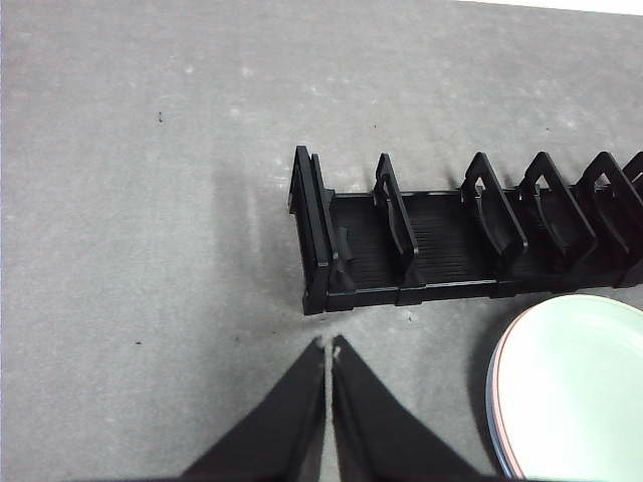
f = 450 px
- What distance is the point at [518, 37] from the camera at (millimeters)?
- approximately 691 mm
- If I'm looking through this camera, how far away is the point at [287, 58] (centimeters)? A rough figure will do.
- approximately 58 cm
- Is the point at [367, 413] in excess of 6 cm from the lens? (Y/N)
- Y
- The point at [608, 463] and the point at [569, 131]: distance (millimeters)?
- approximately 398 mm
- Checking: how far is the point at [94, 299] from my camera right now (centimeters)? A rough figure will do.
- approximately 36 cm
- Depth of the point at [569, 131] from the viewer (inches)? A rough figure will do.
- approximately 23 in
